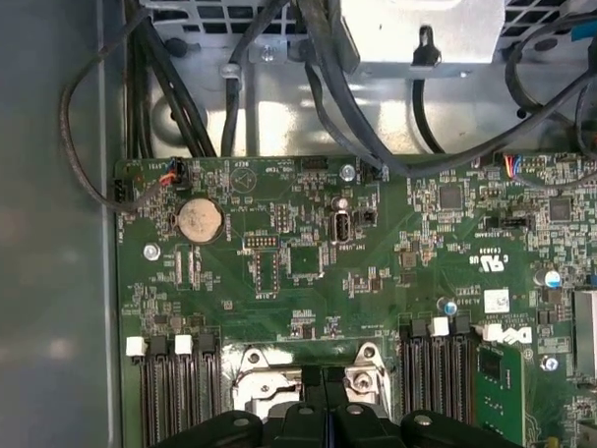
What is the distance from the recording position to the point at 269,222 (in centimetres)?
18.8

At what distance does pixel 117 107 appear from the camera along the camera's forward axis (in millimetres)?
192

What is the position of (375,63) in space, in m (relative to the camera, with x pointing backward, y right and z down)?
(-0.112, 0.022, -0.046)

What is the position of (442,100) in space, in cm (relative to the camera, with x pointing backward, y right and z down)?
(-21.0, 7.7, -6.6)

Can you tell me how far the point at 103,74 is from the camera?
179 millimetres

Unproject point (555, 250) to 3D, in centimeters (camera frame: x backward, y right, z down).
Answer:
(-19.7, 13.2, 1.3)

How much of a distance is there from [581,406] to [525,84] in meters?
0.17

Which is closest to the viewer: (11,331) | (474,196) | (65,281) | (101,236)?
(11,331)

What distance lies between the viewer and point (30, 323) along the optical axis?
121 mm

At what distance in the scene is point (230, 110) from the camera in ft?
0.67

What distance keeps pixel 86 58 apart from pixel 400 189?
5.99 inches

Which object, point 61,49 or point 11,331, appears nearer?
point 11,331

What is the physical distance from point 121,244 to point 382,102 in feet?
0.49

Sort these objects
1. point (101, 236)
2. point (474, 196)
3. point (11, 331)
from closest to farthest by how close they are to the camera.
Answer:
point (11, 331)
point (101, 236)
point (474, 196)

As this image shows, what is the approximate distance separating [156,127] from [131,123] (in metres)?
0.01

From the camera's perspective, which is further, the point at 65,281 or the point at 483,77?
the point at 483,77

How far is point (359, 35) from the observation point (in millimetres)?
110

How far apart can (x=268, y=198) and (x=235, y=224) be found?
0.02 meters

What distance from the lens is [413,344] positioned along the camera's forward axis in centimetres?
18.5

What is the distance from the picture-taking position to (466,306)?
193 mm

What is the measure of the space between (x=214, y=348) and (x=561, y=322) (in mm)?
174

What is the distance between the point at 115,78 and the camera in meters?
0.19

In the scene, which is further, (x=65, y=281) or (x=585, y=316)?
(x=585, y=316)
